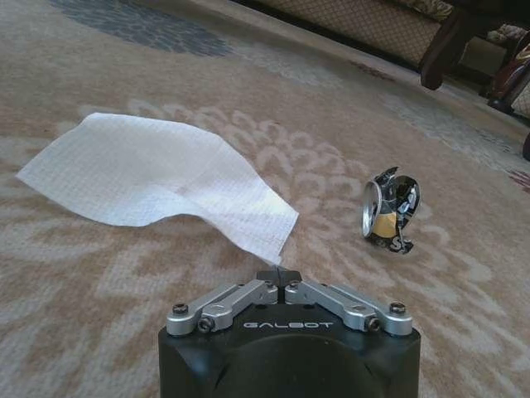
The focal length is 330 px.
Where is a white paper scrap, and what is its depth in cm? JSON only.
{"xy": [166, 170], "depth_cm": 25.6}
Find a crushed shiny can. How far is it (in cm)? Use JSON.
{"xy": [389, 208], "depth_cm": 27.2}
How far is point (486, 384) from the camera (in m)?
0.211
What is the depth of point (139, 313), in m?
0.172
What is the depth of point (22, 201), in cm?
20.6
